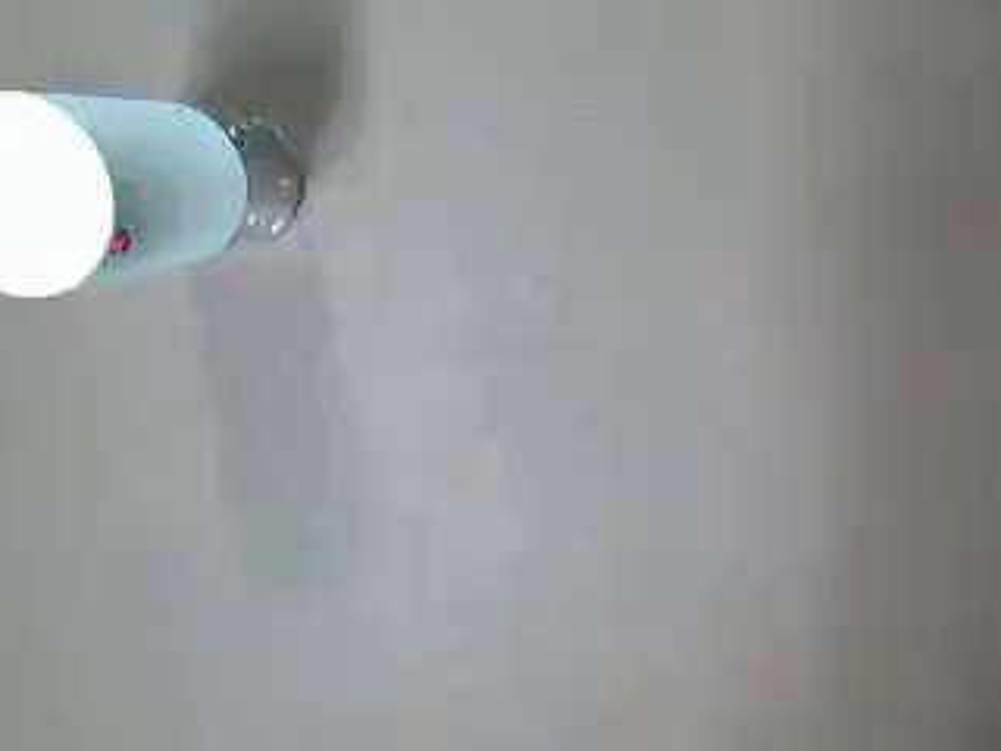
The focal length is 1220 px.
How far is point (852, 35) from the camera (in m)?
0.50
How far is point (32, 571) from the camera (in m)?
0.58
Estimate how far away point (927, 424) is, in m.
0.55
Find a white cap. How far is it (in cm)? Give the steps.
Location: (10, 173)
Edges: (17, 92), (17, 295)
Size in pixels = 295 - 92 = 203 px
Physical size ~ 5.9 cm
Depth = focal length * physical size / size in pixels = 1220 * 5.9 / 203 = 35.5 cm
